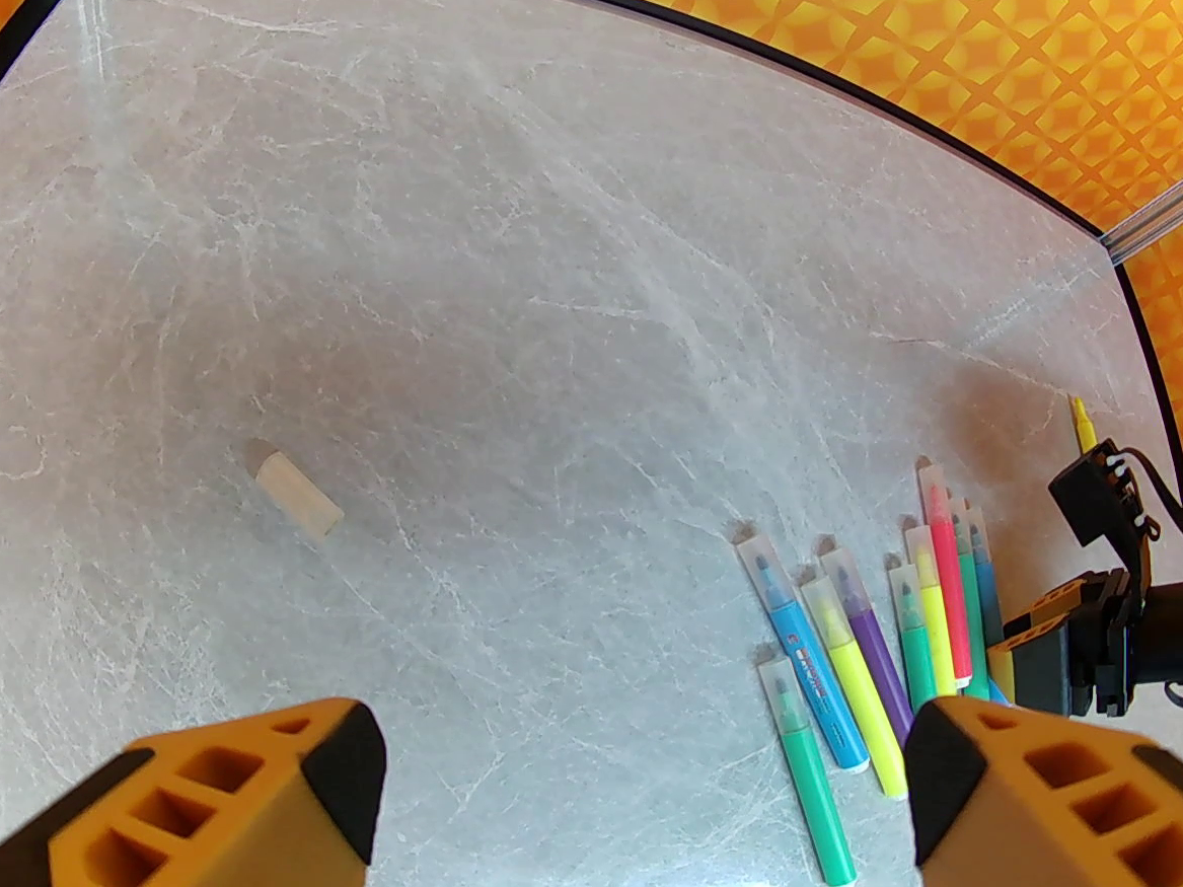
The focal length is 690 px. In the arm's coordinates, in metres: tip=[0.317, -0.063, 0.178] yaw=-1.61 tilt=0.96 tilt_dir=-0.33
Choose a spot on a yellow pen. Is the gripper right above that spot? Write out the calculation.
Yellow pen: at (822, 598)
Going straight down, the gripper lands at: (424, 691)
Offset right in the picture ≈ 0.184 m
Offset up in the picture ≈ 0.041 m
Picture right, in the arm's axes = (cos(yaw), sin(yaw)) = (cos(-1.61), sin(-1.61)) = (-0.039, -0.999)
Picture up, in the arm's axes = (-sin(yaw), cos(yaw)) = (0.999, -0.039)
Move = offset right × picture right + offset up × picture up = 0.184 × (-0.039, -0.999) + 0.041 × (0.999, -0.039) = (0.034, -0.185) m
Target = tip + move = (0.317, -0.063) + (0.034, -0.185) = (0.351, -0.248) m
Length of the move = √(0.034² + (-0.185)²) = 0.188 m
Lined up (within 0.02 m)? 0.188 ≥ 0.02, so no
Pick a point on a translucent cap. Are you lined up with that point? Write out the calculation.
Translucent cap: at (787, 703)
Going straight down, the gripper lands at: (424, 691)
Offset right in the picture ≈ 0.159 m
Offset up in the picture ≈ -0.009 m
Picture right, in the arm's axes = (cos(yaw), sin(yaw)) = (cos(-1.61), sin(-1.61)) = (-0.039, -0.999)
Picture up, in the arm's axes = (-sin(yaw), cos(yaw)) = (0.999, -0.039)
Move = offset right × picture right + offset up × picture up = 0.159 × (-0.039, -0.999) + (-0.009) × (0.999, -0.039) = (-0.015, -0.158) m
Target = tip + move = (0.317, -0.063) + (-0.015, -0.158) = (0.302, -0.221) m
Length of the move = √((-0.015)² + (-0.158)²) = 0.159 m
Lined up (within 0.02 m)? 0.159 ≥ 0.02, so no
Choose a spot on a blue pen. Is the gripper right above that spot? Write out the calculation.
Blue pen: at (800, 642)
Going straight down, the gripper lands at: (424, 691)
Offset right in the picture ≈ 0.165 m
Offset up in the picture ≈ 0.019 m
Picture right, in the arm's axes = (cos(yaw), sin(yaw)) = (cos(-1.61), sin(-1.61)) = (-0.039, -0.999)
Picture up, in the arm's axes = (-sin(yaw), cos(yaw)) = (0.999, -0.039)
Move = offset right × picture right + offset up × picture up = 0.165 × (-0.039, -0.999) + 0.019 × (0.999, -0.039) = (0.013, -0.166) m
Target = tip + move = (0.317, -0.063) + (0.013, -0.166) = (0.330, -0.229) m
Length of the move = √(0.013² + (-0.166)²) = 0.167 m
Lined up (within 0.02 m)? 0.167 ≥ 0.02, so no
